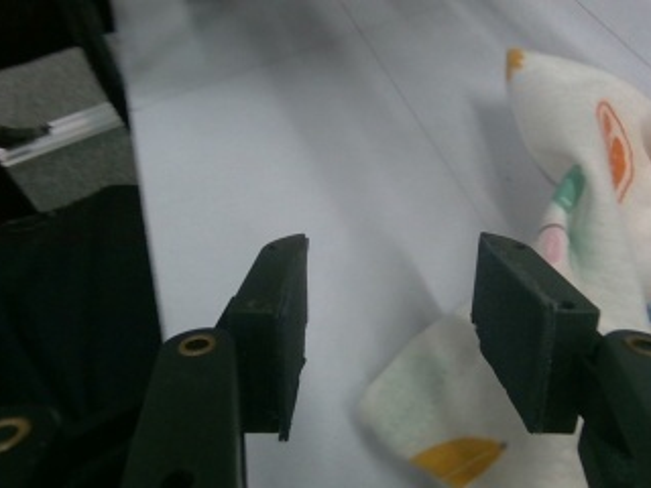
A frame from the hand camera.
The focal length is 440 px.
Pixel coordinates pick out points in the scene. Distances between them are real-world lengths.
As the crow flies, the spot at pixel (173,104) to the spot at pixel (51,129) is 112.3 cm.
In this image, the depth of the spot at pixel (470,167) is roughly 15.2 cm.
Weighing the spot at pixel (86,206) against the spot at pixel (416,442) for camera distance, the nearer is the spot at pixel (416,442).
